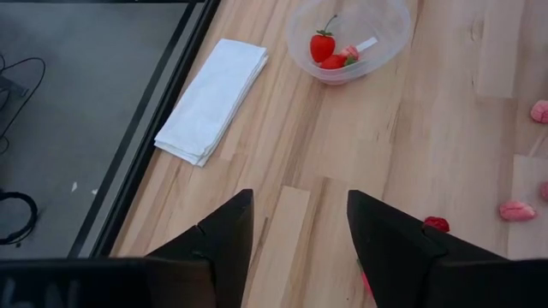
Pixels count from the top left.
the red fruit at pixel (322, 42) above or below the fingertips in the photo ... above
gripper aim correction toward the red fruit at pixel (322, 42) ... right: 6.0 cm; up: 7.6 cm
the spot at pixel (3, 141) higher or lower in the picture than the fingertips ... higher
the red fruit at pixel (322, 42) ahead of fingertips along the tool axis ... 36.5 cm
